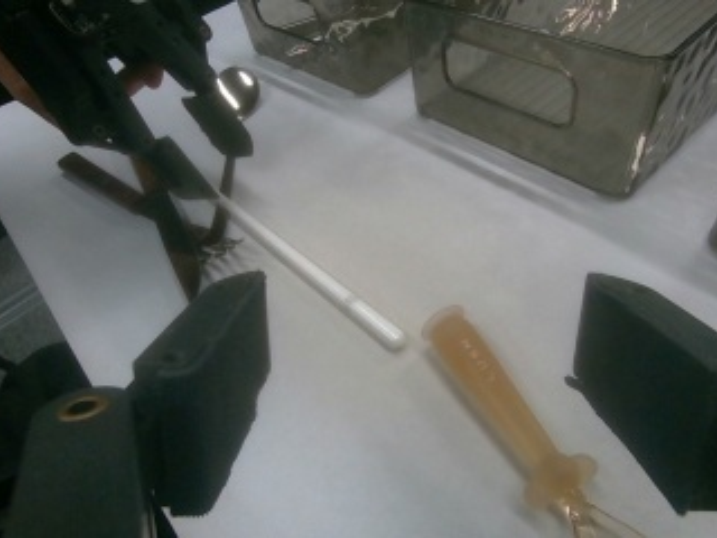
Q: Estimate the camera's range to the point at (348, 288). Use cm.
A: 24.0 cm.
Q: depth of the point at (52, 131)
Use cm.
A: 40.1 cm.
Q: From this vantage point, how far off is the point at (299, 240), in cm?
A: 26.8 cm.
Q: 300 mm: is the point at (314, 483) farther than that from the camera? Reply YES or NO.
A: NO.
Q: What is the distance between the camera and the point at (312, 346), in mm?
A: 221 mm.
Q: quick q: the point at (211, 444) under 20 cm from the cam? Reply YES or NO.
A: YES.
